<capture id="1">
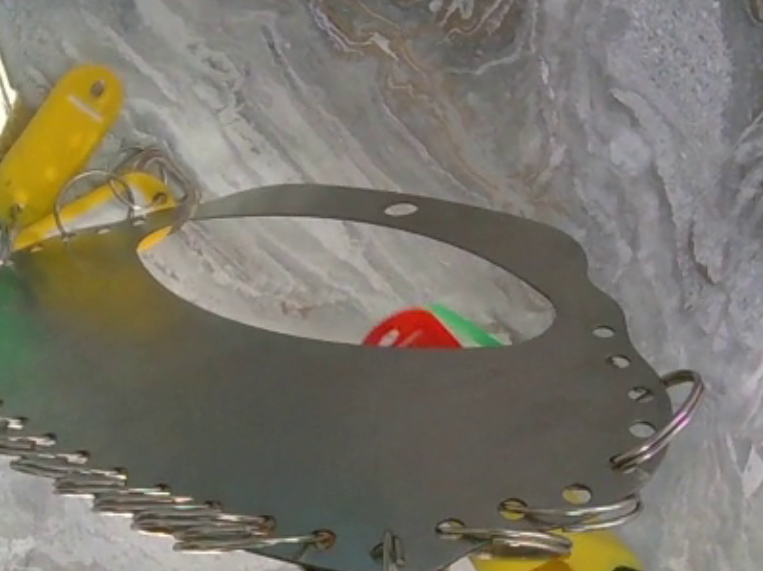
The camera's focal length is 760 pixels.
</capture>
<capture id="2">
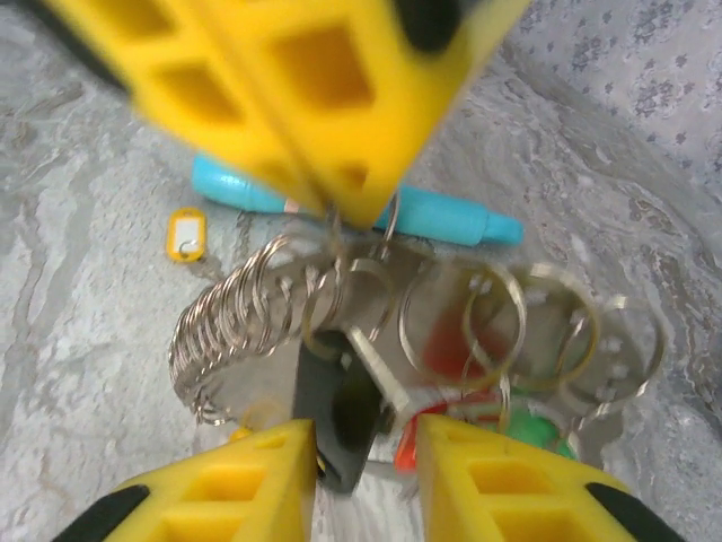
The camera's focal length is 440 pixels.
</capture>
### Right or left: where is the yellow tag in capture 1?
left

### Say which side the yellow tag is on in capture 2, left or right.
left

